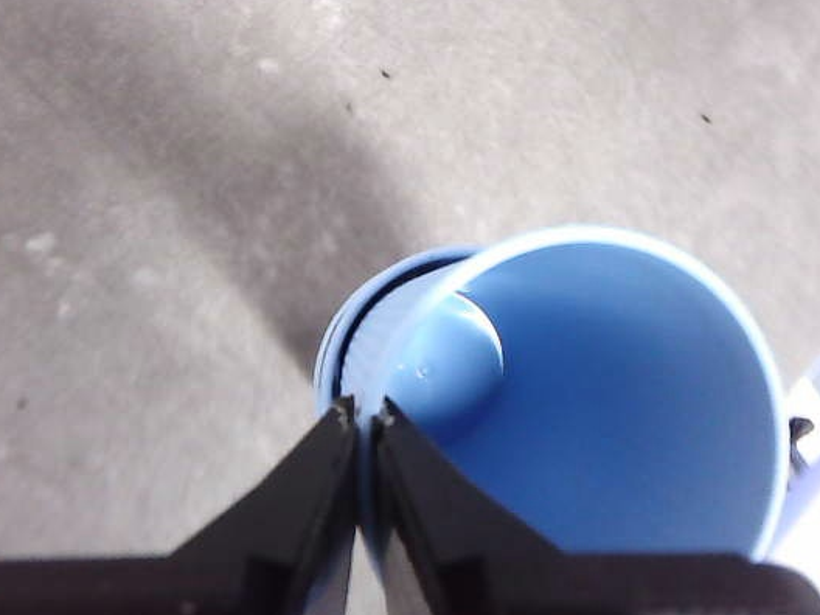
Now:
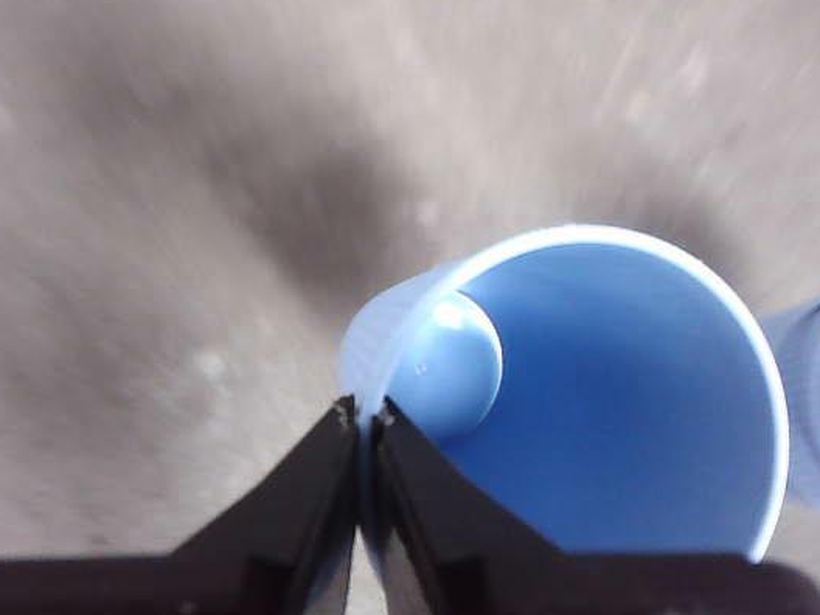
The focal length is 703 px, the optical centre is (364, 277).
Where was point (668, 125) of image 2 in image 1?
[308, 79]
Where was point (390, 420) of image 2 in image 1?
on the gripper
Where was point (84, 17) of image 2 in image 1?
out of view
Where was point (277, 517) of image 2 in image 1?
on the gripper
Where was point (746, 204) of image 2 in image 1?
[407, 150]
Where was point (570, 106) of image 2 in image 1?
[192, 81]
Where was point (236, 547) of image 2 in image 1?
on the gripper
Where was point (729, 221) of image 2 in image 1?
[390, 173]
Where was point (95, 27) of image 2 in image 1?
out of view
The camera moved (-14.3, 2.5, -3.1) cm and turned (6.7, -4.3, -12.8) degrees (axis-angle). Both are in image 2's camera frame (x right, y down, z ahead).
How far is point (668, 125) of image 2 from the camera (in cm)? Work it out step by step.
Same point in image 1: (308, 79)
Lens distortion: small
Corrected for the turn = (308, 79) rotated by (-6.7, 4.3, 12.8) degrees = (396, 163)
Parallax in x = 396 - 668 = -272 px
Pixels from centre = 396 - 364 = 32 px
Depth = (focal length * move right - pixels from centre * move ahead) / parallax = (703 * (-14.3) - 32 * (-3.1)) / (-272) = (-10052.9 - (-99.2)) / (-272) = -9953.7 / (-272) = 36.6 cm
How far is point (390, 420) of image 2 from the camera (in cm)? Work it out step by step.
Same point in image 1: it moves with the camera, so can't triangulate
Depth by eye ≈ 11.8 cm
